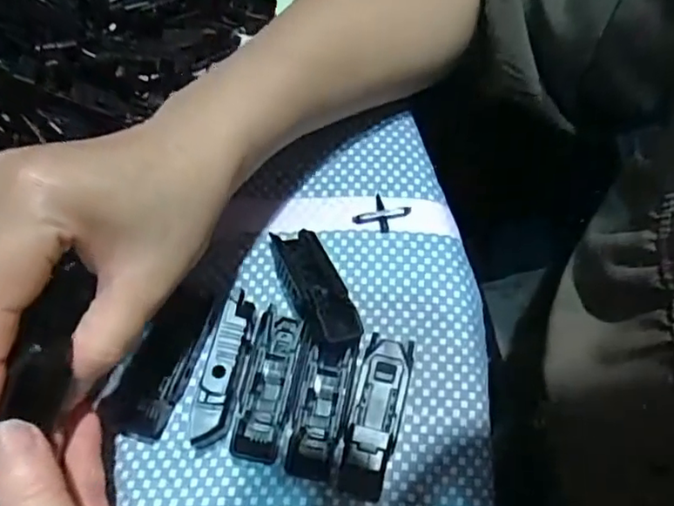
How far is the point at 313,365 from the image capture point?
25.8 centimetres

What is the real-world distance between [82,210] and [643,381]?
0.251 meters

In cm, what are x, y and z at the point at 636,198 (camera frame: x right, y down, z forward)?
(13.9, -2.5, 27.6)

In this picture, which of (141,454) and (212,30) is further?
(212,30)

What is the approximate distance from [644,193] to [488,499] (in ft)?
0.495

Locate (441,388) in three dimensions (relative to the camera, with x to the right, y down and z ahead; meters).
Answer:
(0.046, 0.060, 0.262)

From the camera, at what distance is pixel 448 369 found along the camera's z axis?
0.266 m

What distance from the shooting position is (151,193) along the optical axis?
203mm

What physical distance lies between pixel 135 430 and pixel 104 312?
76 millimetres

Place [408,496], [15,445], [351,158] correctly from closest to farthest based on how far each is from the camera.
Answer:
[15,445] → [408,496] → [351,158]

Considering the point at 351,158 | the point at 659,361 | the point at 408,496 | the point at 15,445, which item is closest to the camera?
the point at 15,445

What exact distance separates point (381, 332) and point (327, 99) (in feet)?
0.355

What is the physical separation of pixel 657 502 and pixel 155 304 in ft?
0.726

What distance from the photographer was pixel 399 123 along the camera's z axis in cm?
31.8

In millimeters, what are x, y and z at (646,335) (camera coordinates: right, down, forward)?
(145, 39, 279)

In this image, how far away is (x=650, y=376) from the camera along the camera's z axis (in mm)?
274

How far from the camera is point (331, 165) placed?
0.308m

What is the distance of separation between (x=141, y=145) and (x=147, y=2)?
14.7cm

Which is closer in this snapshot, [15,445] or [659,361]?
[15,445]

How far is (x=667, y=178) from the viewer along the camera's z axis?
254mm

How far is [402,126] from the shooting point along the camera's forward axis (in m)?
0.318

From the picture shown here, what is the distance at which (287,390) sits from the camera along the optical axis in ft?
0.835
